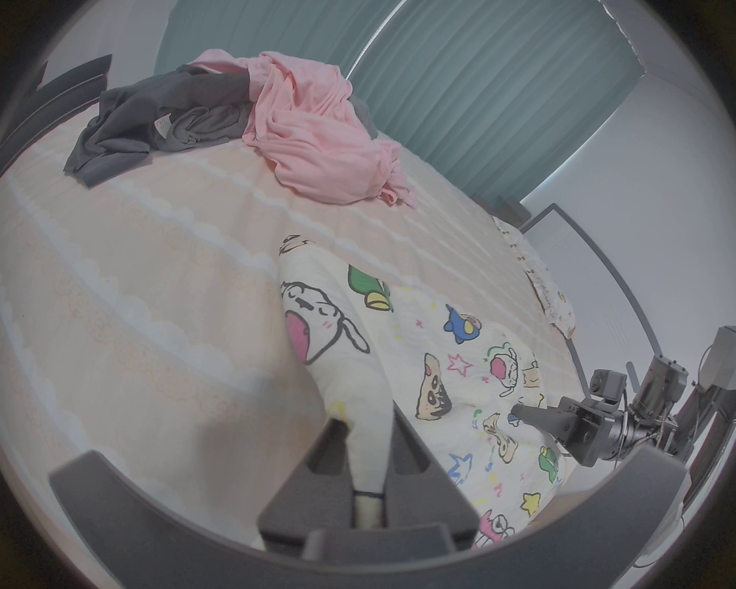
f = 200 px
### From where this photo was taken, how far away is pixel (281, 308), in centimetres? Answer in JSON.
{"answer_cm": 13.1}

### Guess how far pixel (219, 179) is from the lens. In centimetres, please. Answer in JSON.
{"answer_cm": 15.7}

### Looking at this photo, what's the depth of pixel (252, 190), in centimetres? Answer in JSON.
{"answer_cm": 17.4}

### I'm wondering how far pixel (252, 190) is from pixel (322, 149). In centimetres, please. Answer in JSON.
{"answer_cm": 9.3}

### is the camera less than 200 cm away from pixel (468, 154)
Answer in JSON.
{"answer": true}

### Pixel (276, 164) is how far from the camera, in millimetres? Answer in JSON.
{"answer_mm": 191}

